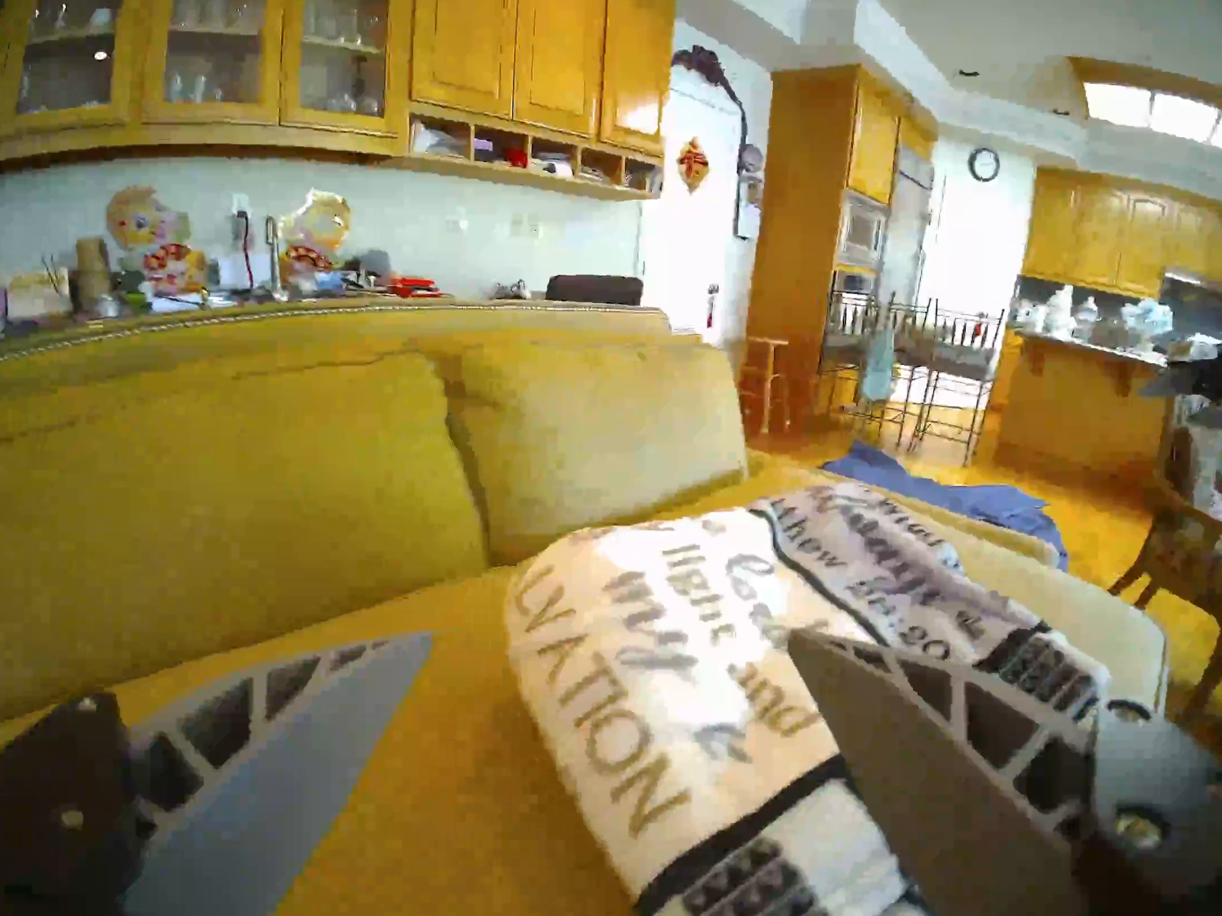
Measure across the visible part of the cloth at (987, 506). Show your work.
True size ≈ 118.5 cm
Endpoints: (851, 449), (1061, 538)
Size in the image = √((1061 − 851)² + (538 − 449)²) = 228 px
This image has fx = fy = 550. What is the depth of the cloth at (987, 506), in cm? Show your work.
Distance from the camera = focal length × true size ÷ size in the image = 550 × 118.5 ÷ 228 = 285.9 cm
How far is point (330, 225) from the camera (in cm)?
194.2
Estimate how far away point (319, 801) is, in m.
0.075
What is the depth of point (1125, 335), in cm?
291.2
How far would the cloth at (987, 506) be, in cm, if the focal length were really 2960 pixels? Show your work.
Distance from the camera = focal length × true size ÷ size in the image = 2960 × 118.5 ÷ 228 = 1538.4 cm
